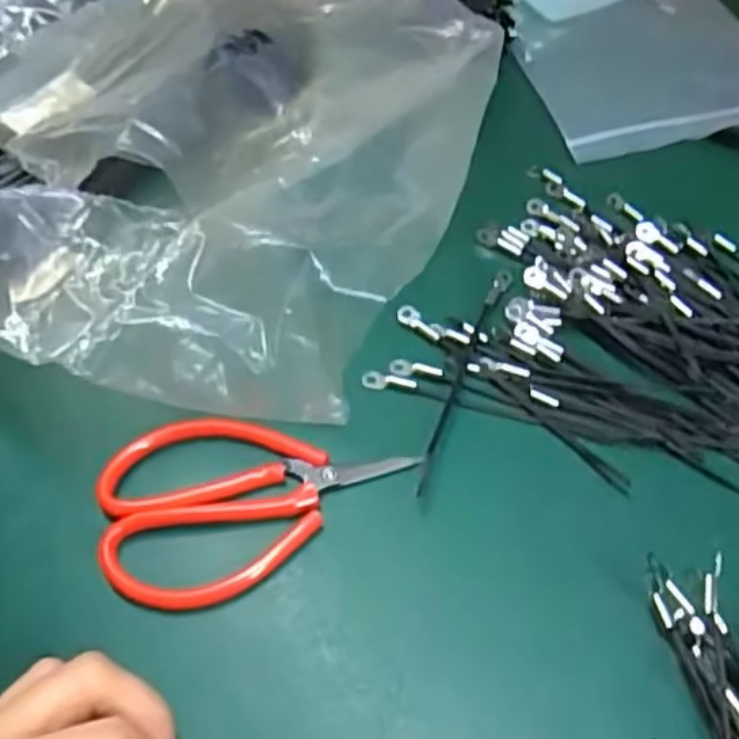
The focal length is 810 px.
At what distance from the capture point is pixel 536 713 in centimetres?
26.8

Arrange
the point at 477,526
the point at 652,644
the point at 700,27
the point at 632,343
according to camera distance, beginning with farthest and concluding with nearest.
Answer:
the point at 700,27, the point at 632,343, the point at 477,526, the point at 652,644

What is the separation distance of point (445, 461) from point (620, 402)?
0.077 meters

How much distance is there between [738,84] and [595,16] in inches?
4.27

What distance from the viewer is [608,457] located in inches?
12.50

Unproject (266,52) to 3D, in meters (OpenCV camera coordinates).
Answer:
(-0.044, -0.138, 0.355)

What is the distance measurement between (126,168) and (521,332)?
0.173 metres

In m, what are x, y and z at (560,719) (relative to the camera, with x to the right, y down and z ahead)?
(0.063, 0.115, 0.265)

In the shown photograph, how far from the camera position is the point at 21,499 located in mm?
330

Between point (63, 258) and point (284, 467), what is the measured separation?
11.2 cm

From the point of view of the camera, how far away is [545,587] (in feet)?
0.963

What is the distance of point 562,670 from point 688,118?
0.306 metres

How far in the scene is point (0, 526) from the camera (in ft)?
1.059

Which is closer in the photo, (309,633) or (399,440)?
(309,633)

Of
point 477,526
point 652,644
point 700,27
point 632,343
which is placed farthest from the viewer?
point 700,27

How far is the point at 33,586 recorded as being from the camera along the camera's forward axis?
1.010ft

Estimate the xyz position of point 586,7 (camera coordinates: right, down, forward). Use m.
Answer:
(0.142, -0.238, 0.513)

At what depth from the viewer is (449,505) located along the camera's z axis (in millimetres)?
310

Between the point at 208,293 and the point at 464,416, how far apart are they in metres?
0.112

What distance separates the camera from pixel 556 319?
35.6 centimetres

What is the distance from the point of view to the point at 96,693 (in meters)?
0.245

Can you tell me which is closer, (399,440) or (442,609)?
(442,609)

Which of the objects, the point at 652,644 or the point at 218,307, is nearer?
the point at 652,644
